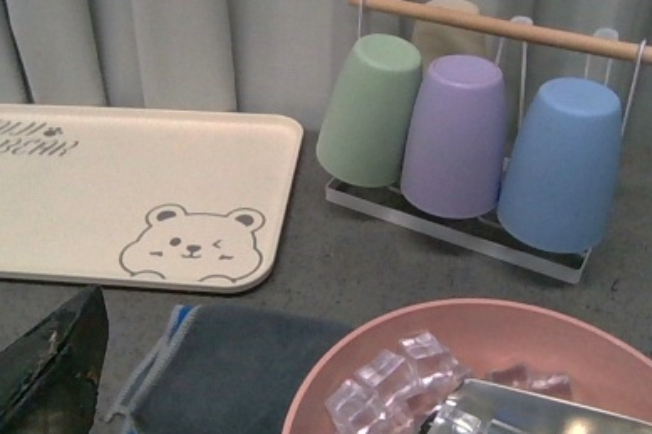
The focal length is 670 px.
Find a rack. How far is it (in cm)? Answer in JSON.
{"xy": [507, 25], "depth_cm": 52.2}
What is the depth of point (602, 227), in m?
0.466
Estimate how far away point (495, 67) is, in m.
0.475
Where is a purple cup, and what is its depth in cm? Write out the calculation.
Location: (456, 136)
Opposite edges: (444, 216), (469, 56)
Apparent span = sqrt((469 - 444)^2 + (216 - 56)^2) = 162 px
Actual span: about 12.0 cm
Distance from the camera = focal length * actual span / apparent span = 670 * 12.0 / 162 = 49.6 cm
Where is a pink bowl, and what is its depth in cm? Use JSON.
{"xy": [314, 411], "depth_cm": 31.8}
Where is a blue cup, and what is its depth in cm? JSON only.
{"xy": [560, 161], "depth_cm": 43.7}
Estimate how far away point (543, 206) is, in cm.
45.6
